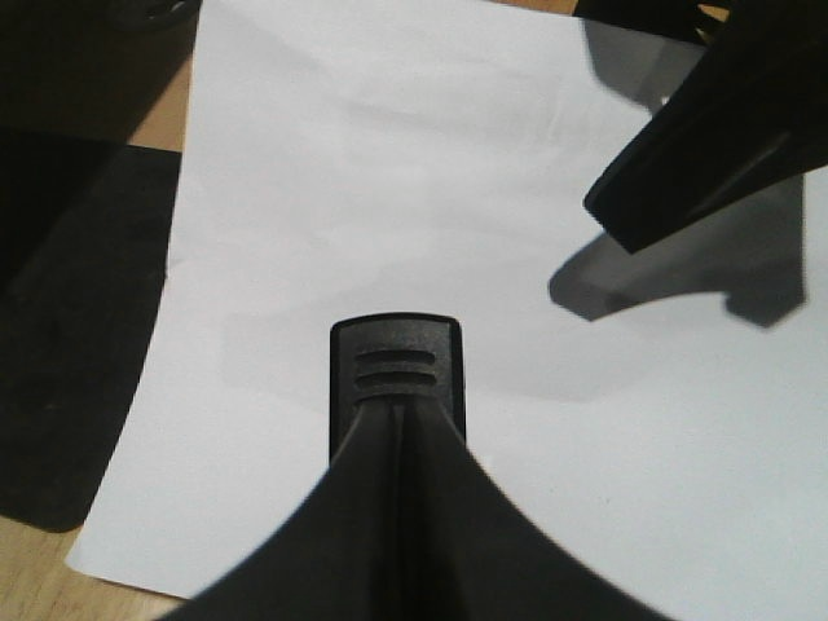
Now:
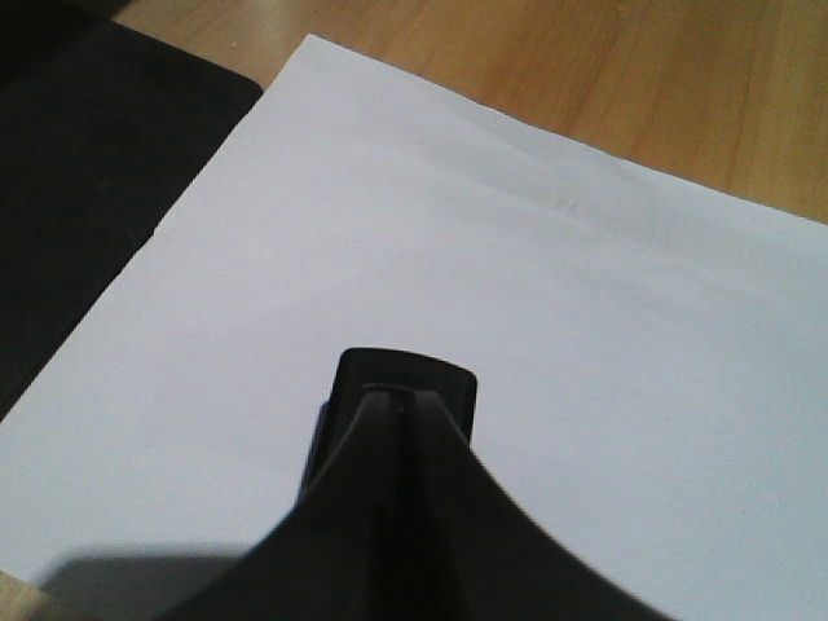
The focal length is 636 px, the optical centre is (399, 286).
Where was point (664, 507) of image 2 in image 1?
[661, 421]
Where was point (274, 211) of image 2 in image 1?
[291, 262]
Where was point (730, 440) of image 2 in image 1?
[707, 355]
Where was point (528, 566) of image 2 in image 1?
on the gripper
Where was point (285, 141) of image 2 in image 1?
[288, 205]
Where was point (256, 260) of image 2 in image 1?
[284, 304]
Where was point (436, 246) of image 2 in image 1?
[429, 258]
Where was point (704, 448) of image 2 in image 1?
[686, 366]
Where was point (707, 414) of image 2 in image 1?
[683, 339]
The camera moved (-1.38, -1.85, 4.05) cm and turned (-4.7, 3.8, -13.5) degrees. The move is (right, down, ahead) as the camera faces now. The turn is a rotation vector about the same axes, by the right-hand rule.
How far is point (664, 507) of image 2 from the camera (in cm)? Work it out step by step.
In image 1: (661, 421)
Lens distortion: small
With the camera's turn undone = (661, 421) rotated by (4.7, -3.8, 13.5) degrees = (578, 415)
Disparity in y = 415 − 507 = -92 px
Pixels from centre = 415 − 286 = 129 px
Depth = (focal length × move down − pixels from centre × move ahead) / disparity = (636 × (-1.85) − 129 × 4.05) / (-92) = (-1176.6 − 522.45) / (-92) = -1699.05 / (-92) = 18.5 cm
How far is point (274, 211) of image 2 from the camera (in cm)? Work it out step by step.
In image 1: (291, 262)
Lens distortion: small
With the camera's turn undone = (291, 262) rotated by (4.7, -3.8, 13.5) degrees = (261, 179)
Disparity in y = 179 − 211 = -32 px
Pixels from centre = 179 − 286 = -107 px
Depth = (focal length × move down − pixels from centre × move ahead) / disparity = (636 × (-1.85) − (-107) × 4.05) / (-32) = (-1176.6 − (-433.35)) / (-32) = -743.25 / (-32) = 23.2 cm
